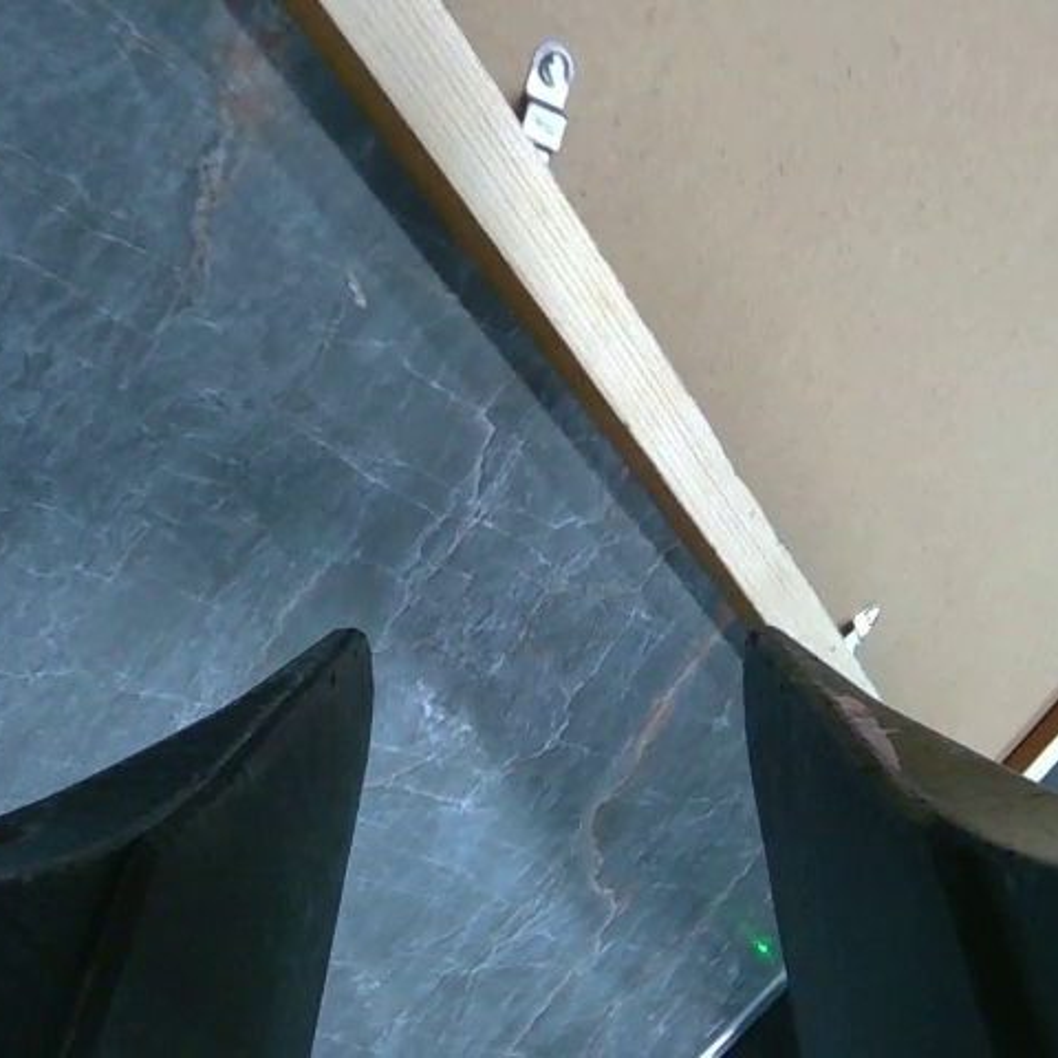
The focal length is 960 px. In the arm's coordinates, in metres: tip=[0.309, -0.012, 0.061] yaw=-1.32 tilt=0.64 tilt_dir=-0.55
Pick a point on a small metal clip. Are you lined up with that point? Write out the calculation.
Small metal clip: at (554, 67)
Spot straight below the gripper: (427, 519)
Gap right in the picture ~ 0.027 m
Gap up in the picture ~ 0.083 m
Picture right, in the arm's axes = (cos(yaw), sin(yaw)) = (cos(-1.32), sin(-1.32)) = (0.248, -0.969)
Picture up, in the arm's axes = (-sin(yaw), cos(yaw)) = (0.969, 0.248)
Move = gap right * picture right + gap up * picture up = 0.027 * (0.248, -0.969) + 0.083 * (0.969, 0.248) = (0.087, -0.006) m
New position = tip + move = (0.309, -0.012) + (0.087, -0.006) = (0.396, -0.018) m
Length of the move = sqrt(0.087**2 + (-0.006)**2) = 0.087 m
Lined up (within 0.02 m)? 0.087 >= 0.02, so no
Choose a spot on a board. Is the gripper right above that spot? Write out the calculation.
Board: at (1015, 243)
Spot straight below the gripper: (427, 519)
Gap right in the picture ~ 0.156 m
Gap up in the picture ~ 0.043 m
Picture right, in the arm's axes = (cos(yaw), sin(yaw)) = (cos(-1.32), sin(-1.32)) = (0.248, -0.969)
Picture up, in the arm's axes = (-sin(yaw), cos(yaw)) = (0.969, 0.248)
Move = gap right * picture right + gap up * picture up = 0.156 * (0.248, -0.969) + 0.043 * (0.969, 0.248) = (0.080, -0.140) m
New position = tip + move = (0.309, -0.012) + (0.080, -0.140) = (0.389, -0.152) m
Length of the move = sqrt(0.080**2 + (-0.140)**2) = 0.161 m
Lined up (within 0.02 m)? 0.161 >= 0.02, so no
